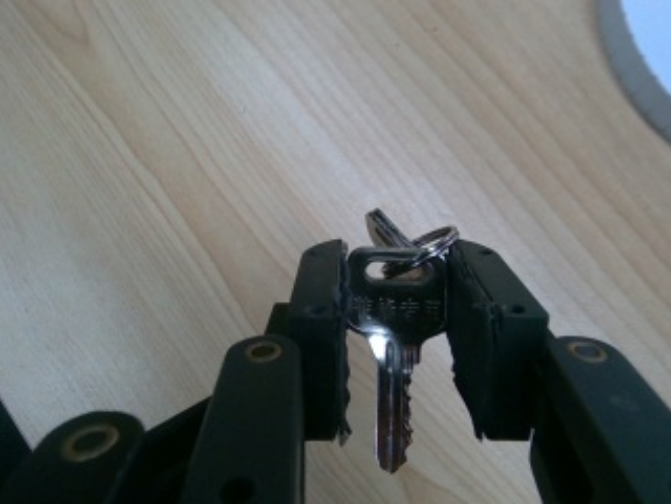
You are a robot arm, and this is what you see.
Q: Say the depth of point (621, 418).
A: Looks like 5.3cm.
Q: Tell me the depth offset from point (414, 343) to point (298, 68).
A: It's 10.6cm deeper.
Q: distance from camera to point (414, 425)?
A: Around 16.7cm.
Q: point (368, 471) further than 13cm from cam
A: Yes
